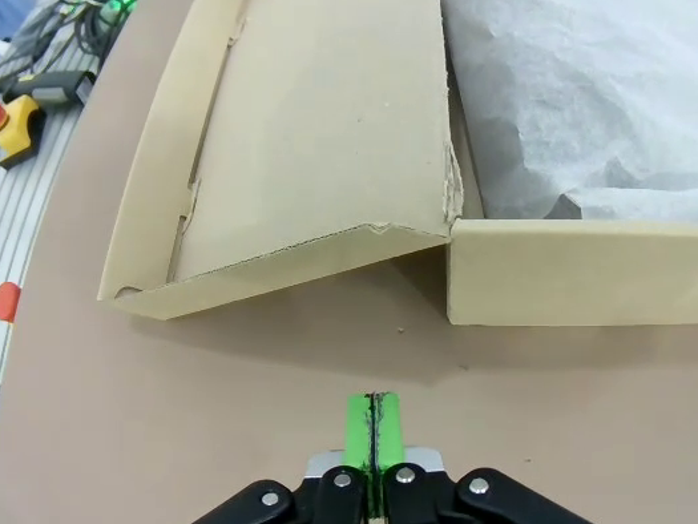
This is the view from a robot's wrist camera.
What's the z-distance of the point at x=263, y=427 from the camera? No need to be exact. 0.25 meters
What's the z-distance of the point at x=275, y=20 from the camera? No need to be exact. 0.32 meters
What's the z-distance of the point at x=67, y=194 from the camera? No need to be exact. 0.36 meters
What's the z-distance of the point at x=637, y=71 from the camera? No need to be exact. 0.19 meters
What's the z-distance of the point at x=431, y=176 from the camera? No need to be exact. 0.16 meters
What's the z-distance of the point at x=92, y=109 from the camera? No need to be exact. 0.39 meters
